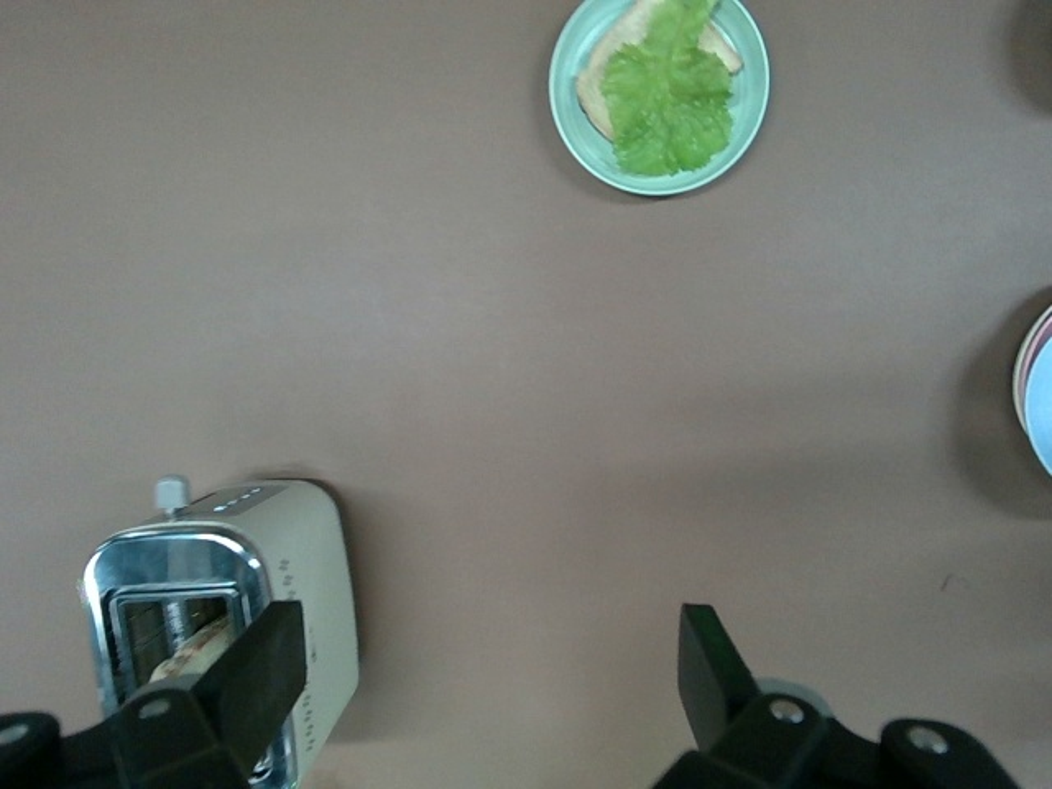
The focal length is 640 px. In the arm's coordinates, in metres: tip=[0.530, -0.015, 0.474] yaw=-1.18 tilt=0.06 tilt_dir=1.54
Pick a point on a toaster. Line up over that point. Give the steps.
Toaster: at (181, 582)
Going straight down, the gripper lands at: (548, 434)
Offset right in the image ~ -0.276 m
Offset up in the image ~ -0.090 m
Image right, in the arm's axes = (cos(yaw), sin(yaw)) = (cos(-1.18), sin(-1.18)) = (0.381, -0.925)
Image up, in the arm's axes = (-sin(yaw), cos(yaw)) = (0.925, 0.381)
Move = offset right * image right + offset up * image up = -0.276 * (0.381, -0.925) + (-0.090) * (0.925, 0.381) = (-0.188, 0.221) m
Goal = tip + move = (0.530, -0.015) + (-0.188, 0.221) = (0.342, 0.206) m
Length of the move = sqrt((-0.188)**2 + 0.221**2) = 0.290 m
Lined up already (within 0.02 m)? 0.290 >= 0.02, so no
